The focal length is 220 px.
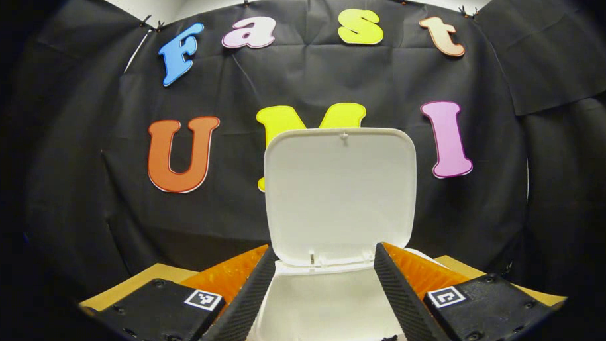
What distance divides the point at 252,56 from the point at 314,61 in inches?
8.30

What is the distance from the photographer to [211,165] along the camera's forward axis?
0.580m

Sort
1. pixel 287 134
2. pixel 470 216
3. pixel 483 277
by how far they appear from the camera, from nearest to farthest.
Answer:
pixel 483 277
pixel 287 134
pixel 470 216

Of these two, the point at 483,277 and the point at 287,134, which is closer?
the point at 483,277

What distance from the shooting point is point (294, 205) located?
0.234 meters

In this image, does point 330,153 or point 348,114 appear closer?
point 330,153

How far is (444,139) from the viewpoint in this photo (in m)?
0.538

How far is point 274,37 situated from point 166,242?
34.71 inches

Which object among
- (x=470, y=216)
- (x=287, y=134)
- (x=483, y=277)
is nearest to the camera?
(x=483, y=277)

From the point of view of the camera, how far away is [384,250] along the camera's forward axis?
135 mm

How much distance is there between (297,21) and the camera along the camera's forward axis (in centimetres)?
61.0

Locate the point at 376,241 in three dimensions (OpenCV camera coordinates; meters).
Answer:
(0.089, 0.102, 0.240)

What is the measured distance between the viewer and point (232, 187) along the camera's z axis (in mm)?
576

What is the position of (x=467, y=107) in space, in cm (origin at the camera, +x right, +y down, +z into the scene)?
(55.9, -23.9, 53.1)

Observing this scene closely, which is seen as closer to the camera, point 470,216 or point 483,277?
point 483,277

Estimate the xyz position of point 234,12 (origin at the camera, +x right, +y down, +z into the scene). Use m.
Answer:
(-0.322, -0.739, 0.614)

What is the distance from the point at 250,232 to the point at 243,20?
2.839 feet

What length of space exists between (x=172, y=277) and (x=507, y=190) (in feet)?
3.818

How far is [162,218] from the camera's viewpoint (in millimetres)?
568

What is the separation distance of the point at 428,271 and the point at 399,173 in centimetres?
15.5

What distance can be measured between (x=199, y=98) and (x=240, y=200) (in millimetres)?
395

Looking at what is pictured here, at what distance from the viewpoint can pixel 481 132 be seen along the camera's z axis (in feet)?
1.702

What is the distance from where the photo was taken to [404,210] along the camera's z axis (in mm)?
236
